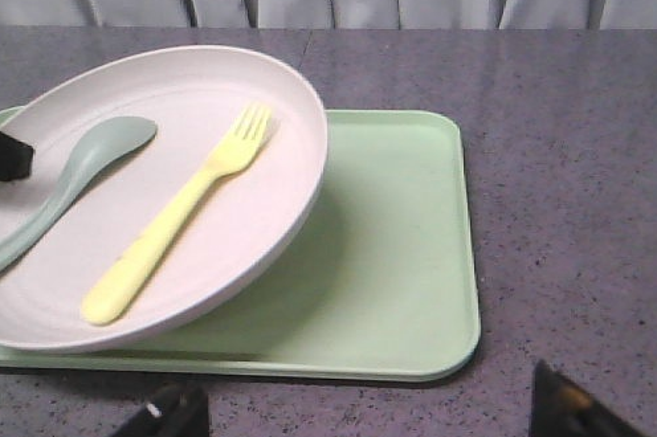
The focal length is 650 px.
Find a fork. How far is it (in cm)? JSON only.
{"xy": [115, 289], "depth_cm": 34.4}
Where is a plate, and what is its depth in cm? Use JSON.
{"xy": [192, 88], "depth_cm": 43.7}
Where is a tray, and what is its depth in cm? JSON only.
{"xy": [370, 295], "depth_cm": 37.1}
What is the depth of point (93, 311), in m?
0.34
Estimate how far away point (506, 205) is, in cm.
43.7
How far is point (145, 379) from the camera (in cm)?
33.2
